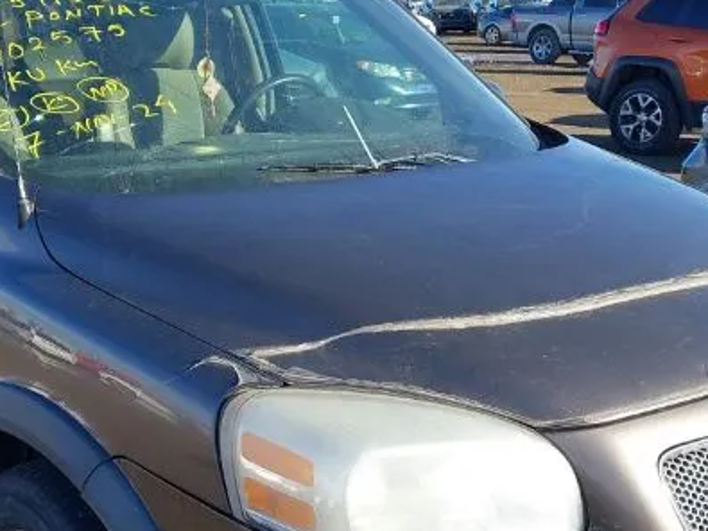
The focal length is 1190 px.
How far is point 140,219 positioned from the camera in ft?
7.97

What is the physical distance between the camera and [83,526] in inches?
87.1

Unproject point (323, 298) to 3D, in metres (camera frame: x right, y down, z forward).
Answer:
(-0.06, 0.06, 2.15)

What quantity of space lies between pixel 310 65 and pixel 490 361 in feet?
5.15

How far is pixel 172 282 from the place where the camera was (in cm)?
221

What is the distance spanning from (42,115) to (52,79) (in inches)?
4.9

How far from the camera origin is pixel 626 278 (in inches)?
91.5

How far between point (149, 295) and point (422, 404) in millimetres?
585

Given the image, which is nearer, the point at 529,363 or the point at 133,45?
the point at 529,363

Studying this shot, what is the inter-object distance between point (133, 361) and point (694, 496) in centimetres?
98

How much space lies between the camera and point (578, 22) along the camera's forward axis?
28766 mm

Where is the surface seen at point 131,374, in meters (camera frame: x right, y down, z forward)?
(-0.39, 0.19, 2.08)

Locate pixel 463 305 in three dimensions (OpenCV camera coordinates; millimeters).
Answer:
(196, 74, 2160)

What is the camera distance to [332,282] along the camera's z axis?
2.20 meters

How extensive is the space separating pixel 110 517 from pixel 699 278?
1.23 meters

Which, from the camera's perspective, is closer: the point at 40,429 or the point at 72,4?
the point at 40,429

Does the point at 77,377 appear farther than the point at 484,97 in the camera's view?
No

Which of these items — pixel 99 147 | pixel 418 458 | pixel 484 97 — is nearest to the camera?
pixel 418 458

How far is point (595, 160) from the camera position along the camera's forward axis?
10.5 feet

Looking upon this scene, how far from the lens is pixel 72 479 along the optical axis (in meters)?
2.16

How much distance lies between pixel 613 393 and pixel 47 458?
1072 mm

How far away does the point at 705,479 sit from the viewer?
77.6 inches

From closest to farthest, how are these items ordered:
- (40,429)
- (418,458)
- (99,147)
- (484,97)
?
(418,458) → (40,429) → (99,147) → (484,97)
